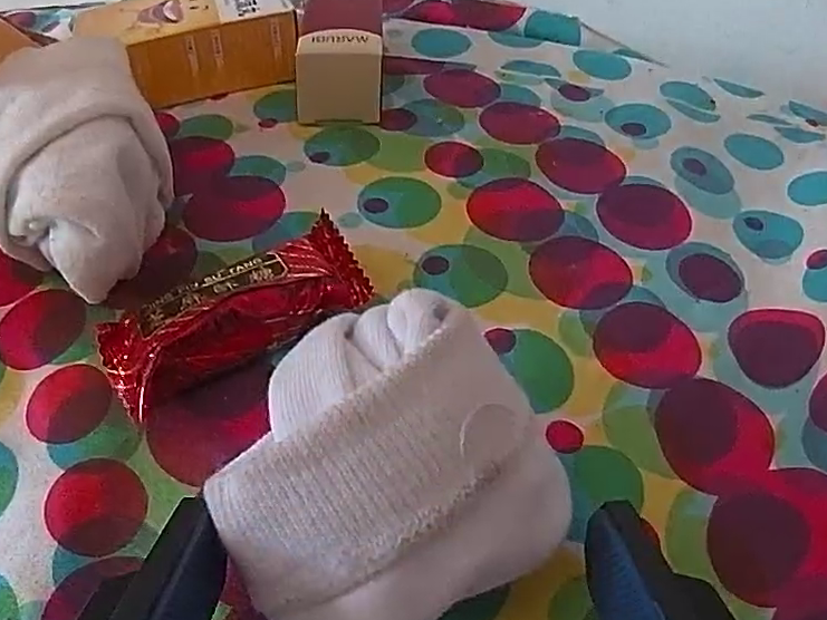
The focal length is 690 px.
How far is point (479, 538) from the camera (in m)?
0.098
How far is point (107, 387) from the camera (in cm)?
15.6
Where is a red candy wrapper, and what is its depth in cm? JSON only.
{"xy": [232, 317], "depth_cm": 14.9}
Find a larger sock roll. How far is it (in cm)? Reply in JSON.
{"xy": [65, 161], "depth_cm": 14.3}
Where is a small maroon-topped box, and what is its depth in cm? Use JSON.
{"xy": [340, 66], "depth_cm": 21.0}
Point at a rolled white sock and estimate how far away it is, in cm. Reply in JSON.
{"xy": [394, 473], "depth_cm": 9.5}
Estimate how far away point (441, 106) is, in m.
0.235
